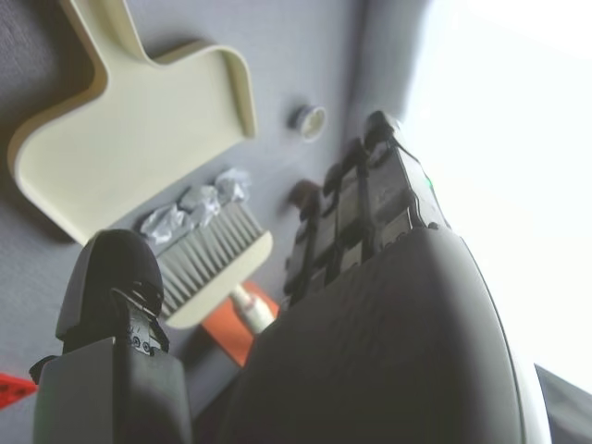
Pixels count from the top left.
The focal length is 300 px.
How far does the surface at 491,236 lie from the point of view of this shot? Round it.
45 cm from the camera.
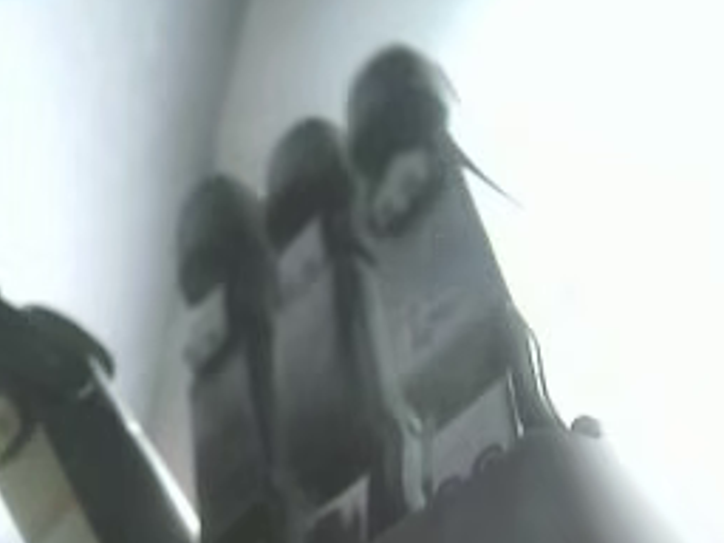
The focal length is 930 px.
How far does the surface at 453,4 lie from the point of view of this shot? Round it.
28 cm from the camera.
